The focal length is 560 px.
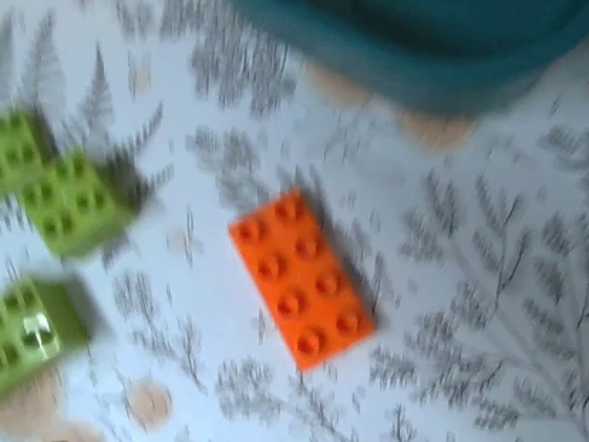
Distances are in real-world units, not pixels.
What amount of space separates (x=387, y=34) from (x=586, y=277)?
123 millimetres

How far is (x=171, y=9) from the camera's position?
0.253m

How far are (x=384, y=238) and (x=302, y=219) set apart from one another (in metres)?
0.033

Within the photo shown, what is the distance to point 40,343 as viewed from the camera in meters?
0.213

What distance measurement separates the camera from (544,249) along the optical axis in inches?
7.94

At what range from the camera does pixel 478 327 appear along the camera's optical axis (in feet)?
0.660

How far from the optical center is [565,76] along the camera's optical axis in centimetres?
21.2

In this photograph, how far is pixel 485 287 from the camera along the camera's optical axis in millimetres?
203

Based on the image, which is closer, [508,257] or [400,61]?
[400,61]

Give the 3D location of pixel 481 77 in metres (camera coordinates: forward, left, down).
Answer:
(0.153, -0.052, -0.040)

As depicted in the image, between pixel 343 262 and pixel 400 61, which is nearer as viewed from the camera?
pixel 400 61

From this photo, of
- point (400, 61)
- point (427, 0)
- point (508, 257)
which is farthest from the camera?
point (427, 0)

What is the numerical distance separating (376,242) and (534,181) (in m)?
0.065

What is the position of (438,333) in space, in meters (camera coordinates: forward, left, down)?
(0.204, -0.054, 0.042)

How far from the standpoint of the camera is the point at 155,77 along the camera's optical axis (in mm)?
248

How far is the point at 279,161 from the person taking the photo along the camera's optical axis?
230 mm

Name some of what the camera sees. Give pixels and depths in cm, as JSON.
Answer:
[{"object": "teal dish", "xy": [450, 47], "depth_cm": 22.0}, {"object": "loose orange lego", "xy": [303, 276], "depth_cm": 20.8}]

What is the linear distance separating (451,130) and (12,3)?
0.684 ft
